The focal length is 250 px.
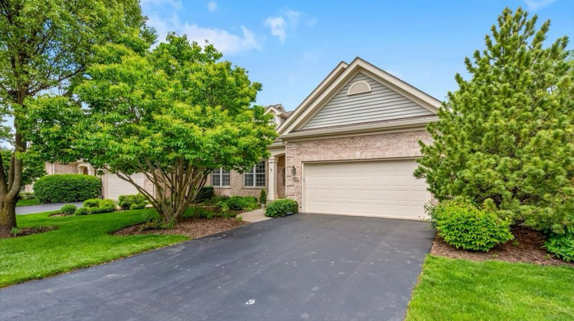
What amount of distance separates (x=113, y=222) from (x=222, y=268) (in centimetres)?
784

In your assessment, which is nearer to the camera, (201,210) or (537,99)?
(537,99)

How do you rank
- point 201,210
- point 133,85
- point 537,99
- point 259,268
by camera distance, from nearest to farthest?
point 259,268, point 537,99, point 133,85, point 201,210

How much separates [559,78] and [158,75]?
9837 mm

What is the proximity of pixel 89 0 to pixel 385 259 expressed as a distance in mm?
10672

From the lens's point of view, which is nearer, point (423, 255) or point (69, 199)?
point (423, 255)

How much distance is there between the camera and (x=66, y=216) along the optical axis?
1198cm

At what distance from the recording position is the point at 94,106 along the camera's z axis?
23.7 ft

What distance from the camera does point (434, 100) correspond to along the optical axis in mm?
9070

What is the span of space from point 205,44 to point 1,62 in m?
5.66

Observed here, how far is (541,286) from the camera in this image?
3812mm

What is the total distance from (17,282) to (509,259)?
915 cm

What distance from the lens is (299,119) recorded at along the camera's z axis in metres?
11.6

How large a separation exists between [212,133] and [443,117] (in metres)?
6.28

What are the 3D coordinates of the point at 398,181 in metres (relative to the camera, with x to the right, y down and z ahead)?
(4.27, 0.79, 9.75)

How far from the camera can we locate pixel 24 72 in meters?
7.70

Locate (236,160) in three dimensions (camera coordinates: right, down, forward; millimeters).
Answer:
(-1584, -15, 8031)

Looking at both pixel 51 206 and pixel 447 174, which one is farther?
pixel 51 206

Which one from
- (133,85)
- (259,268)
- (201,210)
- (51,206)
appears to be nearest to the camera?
(259,268)

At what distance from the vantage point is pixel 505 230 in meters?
5.48

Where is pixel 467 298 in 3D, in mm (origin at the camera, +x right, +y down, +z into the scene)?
(2456, 1873, 3463)

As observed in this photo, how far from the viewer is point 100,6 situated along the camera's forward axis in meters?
7.59

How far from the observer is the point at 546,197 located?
5211 millimetres
